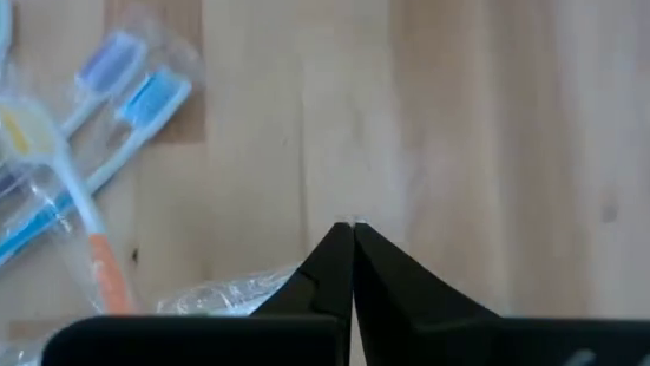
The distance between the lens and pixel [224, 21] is 175 millimetres.
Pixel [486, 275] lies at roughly 173 millimetres from the camera.
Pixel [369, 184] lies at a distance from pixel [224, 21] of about 101 millimetres.
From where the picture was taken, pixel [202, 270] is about 168 millimetres away.
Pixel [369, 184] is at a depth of 173 millimetres.
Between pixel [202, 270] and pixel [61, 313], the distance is 64 millimetres.
